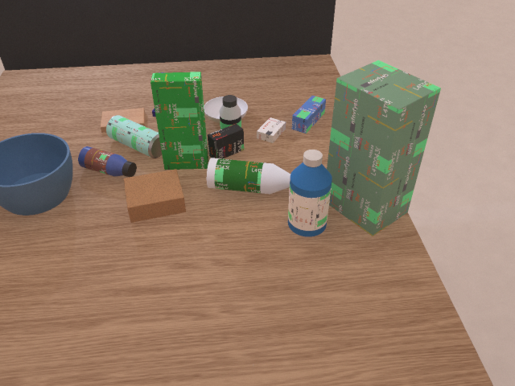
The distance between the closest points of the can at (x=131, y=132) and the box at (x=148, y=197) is 8.3 cm.
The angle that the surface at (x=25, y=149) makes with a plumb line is 8 deg.
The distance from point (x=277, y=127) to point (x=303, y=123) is 5.9 cm.
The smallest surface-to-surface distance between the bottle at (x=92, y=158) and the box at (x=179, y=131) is 5.3 cm.
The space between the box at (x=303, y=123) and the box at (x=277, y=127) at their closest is 1.4 cm.
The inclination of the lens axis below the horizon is 41 deg.
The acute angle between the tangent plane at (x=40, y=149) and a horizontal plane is 81 deg.
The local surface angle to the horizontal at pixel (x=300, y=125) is 90 deg.
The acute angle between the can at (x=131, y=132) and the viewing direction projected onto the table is 55 deg.
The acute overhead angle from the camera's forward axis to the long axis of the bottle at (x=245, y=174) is 81 deg.
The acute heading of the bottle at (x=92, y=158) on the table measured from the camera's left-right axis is 23 deg.
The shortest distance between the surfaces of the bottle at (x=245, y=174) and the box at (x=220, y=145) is 4.4 cm.
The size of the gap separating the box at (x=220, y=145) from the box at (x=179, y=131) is 0.6 cm.
